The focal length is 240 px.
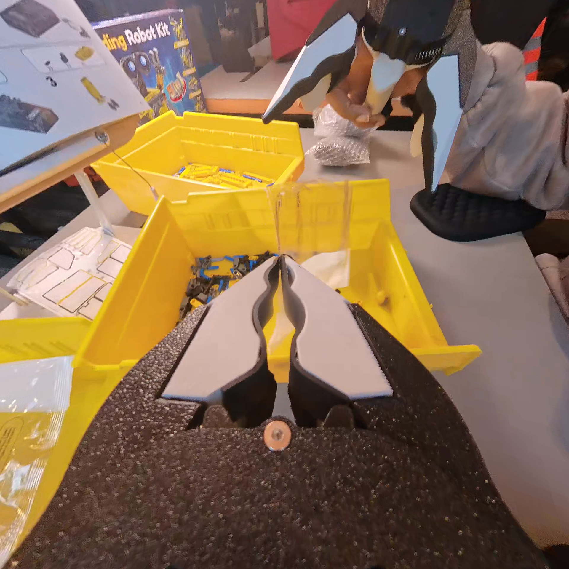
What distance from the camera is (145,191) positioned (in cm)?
37.5

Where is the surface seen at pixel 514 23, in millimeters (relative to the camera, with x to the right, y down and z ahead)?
(709, -806, 737)

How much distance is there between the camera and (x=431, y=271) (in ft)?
1.062

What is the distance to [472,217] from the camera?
35.2 cm

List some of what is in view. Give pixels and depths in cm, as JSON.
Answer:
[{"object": "stand", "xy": [52, 70], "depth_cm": 21.8}, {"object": "colourful kit box", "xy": [154, 61], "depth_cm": 49.5}, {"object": "white sticker sheet", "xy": [70, 271], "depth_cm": 34.0}, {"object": "grey table", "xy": [480, 308], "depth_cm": 28.6}]

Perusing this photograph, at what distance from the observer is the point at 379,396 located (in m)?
0.064

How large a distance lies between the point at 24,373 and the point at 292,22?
1.098 metres

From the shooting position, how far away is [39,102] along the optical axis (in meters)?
0.211

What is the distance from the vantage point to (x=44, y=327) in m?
0.195

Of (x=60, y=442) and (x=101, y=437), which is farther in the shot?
(x=60, y=442)

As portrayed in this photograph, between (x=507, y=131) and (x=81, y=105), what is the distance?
466 millimetres

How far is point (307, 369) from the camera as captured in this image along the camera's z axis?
71mm

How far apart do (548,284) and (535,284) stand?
1.8 centimetres

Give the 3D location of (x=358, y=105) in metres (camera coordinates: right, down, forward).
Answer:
(0.076, -0.184, 0.246)

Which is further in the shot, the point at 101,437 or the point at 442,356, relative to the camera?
the point at 442,356

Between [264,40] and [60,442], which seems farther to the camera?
[264,40]

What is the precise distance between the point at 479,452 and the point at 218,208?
1.184 ft

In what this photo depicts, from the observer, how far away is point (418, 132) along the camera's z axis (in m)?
0.227
